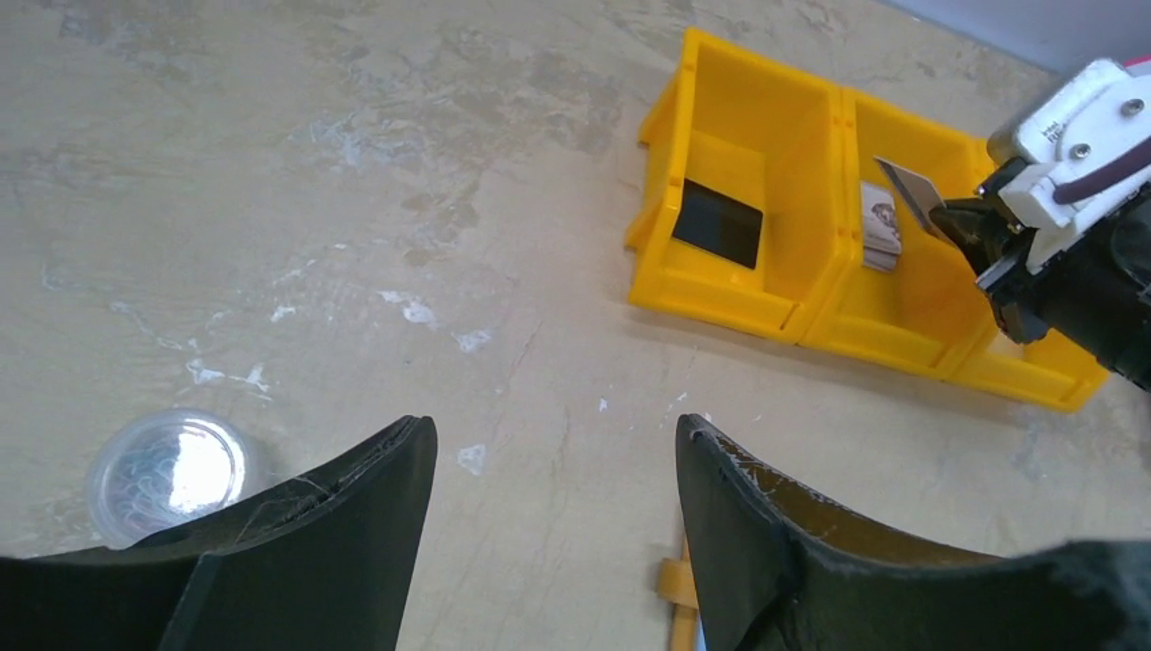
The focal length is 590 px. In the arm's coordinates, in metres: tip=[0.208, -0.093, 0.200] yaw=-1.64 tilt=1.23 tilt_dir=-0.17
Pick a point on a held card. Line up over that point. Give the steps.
Held card: at (907, 187)
Where the gripper would land: (470, 503)
Gap right in the picture ≈ 0.257 m
Gap up in the picture ≈ 0.195 m
Picture right, in the arm's axes = (cos(yaw), sin(yaw)) = (cos(-1.64), sin(-1.64)) = (-0.069, -0.998)
Picture up, in the arm's axes = (-sin(yaw), cos(yaw)) = (0.998, -0.069)
Move = gap right × picture right + gap up × picture up = 0.257 × (-0.069, -0.998) + 0.195 × (0.998, -0.069) = (0.177, -0.270) m
New position = tip + move = (0.208, -0.093) + (0.177, -0.270) = (0.385, -0.363) m
Length of the move = √(0.177² + (-0.270)²) = 0.323 m
Already lined up (within 0.02 m)? 0.323 ≥ 0.02, so no
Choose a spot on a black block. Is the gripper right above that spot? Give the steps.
Black block: at (720, 221)
Where the gripper would land: (470, 503)
Gap right in the picture ≈ 0.165 m
Gap up in the picture ≈ 0.202 m
Picture right, in the arm's axes = (cos(yaw), sin(yaw)) = (cos(-1.64), sin(-1.64)) = (-0.069, -0.998)
Picture up, in the arm's axes = (-sin(yaw), cos(yaw)) = (0.998, -0.069)
Move = gap right × picture right + gap up × picture up = 0.165 × (-0.069, -0.998) + 0.202 × (0.998, -0.069) = (0.190, -0.179) m
New position = tip + move = (0.208, -0.093) + (0.190, -0.179) = (0.398, -0.272) m
Length of the move = √(0.190² + (-0.179)²) = 0.261 m
Lined up (within 0.02 m)? 0.261 ≥ 0.02, so no
